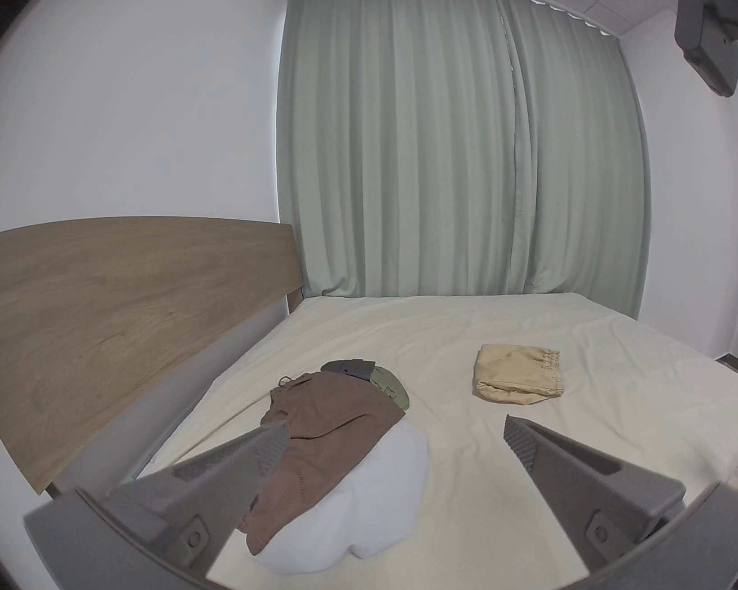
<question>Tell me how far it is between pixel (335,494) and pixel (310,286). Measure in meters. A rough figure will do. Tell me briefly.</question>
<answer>Somewhere around 1.3 meters.</answer>
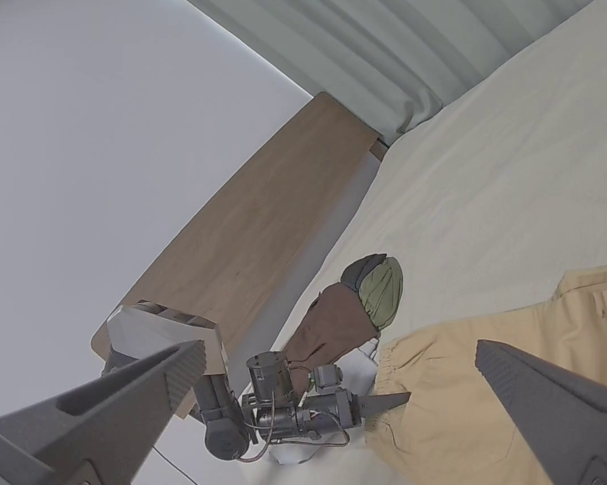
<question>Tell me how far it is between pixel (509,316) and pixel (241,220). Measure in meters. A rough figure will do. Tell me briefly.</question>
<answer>Somewhere around 1.0 meters.</answer>
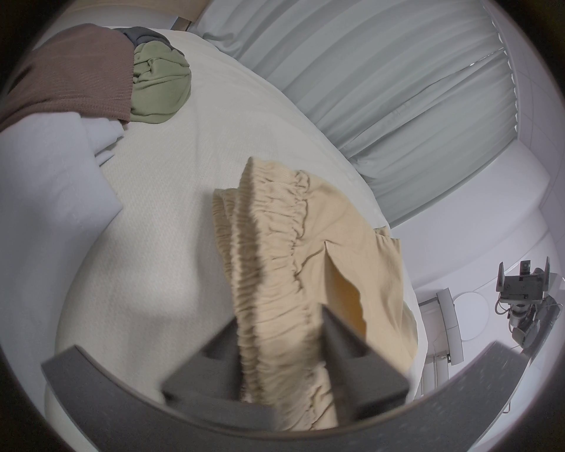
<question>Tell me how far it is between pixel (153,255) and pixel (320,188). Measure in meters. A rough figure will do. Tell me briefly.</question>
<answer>Somewhere around 0.1 meters.</answer>
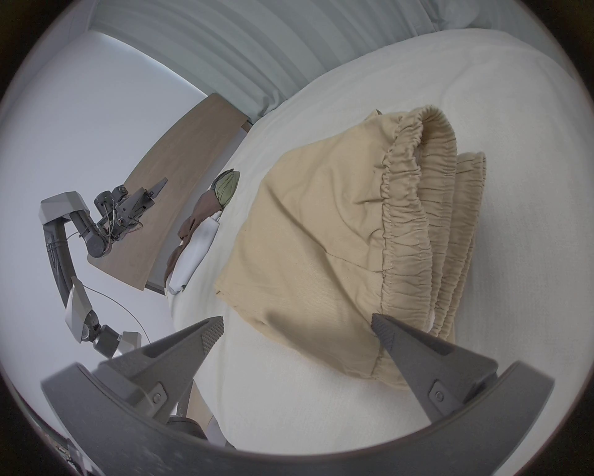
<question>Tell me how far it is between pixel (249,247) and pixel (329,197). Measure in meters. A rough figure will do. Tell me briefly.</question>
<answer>Somewhere around 0.1 meters.</answer>
